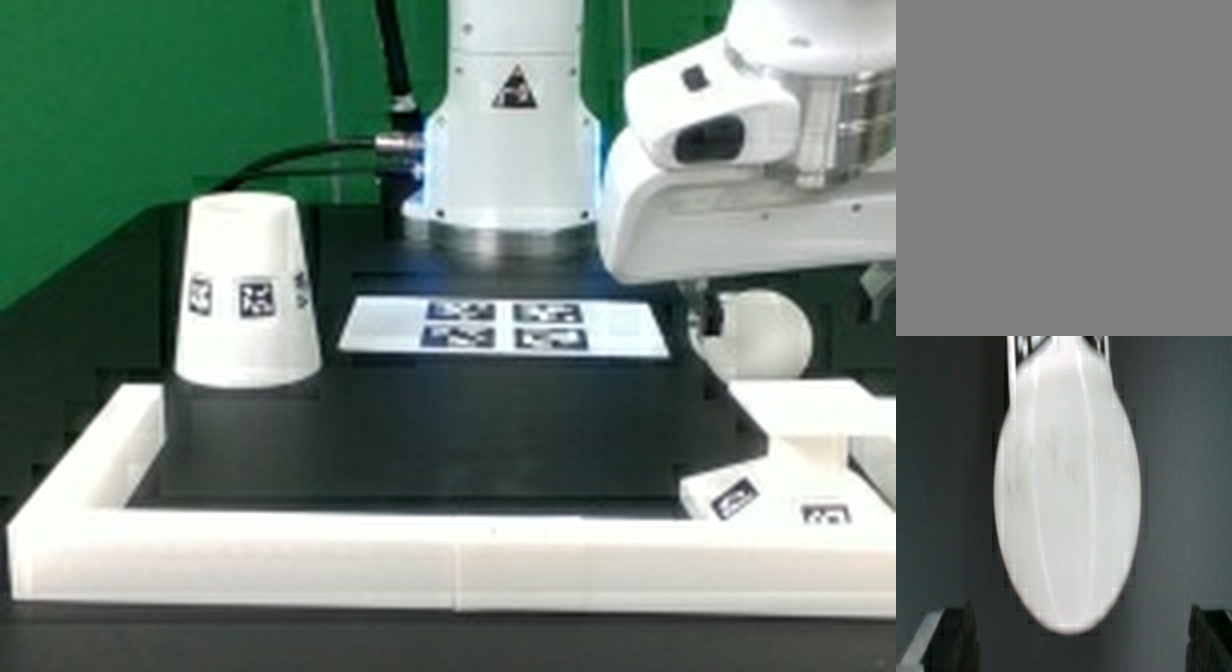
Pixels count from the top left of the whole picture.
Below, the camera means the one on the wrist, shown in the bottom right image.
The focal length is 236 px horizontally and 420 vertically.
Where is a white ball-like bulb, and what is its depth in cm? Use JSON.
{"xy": [1066, 494], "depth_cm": 7.9}
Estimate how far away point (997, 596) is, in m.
0.13
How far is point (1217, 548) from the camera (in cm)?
14.1
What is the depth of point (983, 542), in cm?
12.8
